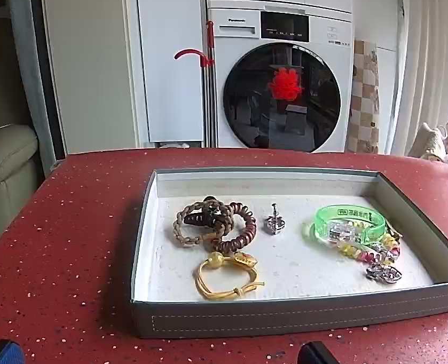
The camera sees the spot at pixel 248,340 at a depth of 209 mm.
In this photo, of the spot at pixel 334,141 and the spot at pixel 221,20, the one closer to the camera is the spot at pixel 221,20.
The camera sees the spot at pixel 285,42 at a depth of 1234 mm.
Seen from the camera, of the spot at pixel 262,315 and the spot at pixel 65,56 the further one is the spot at pixel 65,56.
